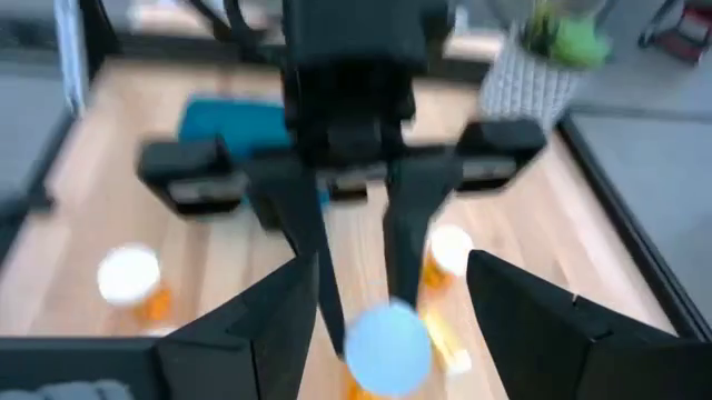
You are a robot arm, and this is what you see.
The camera is separated from the pale round cap located at <389, 349> by 110 mm.
The approach depth from the fingertips to the white cap located at <129, 272> is about 160 mm.
In the gripper frame, the vertical correction needed to align with the pale round cap located at <389, 349> is 25 mm down.
In the gripper's frame, the white cap located at <129, 272> sits relative to its pointing line, up or down, at 103 mm down.
Measured left/right from the fingertips, the white cap located at <129, 272> sits 199 mm left.
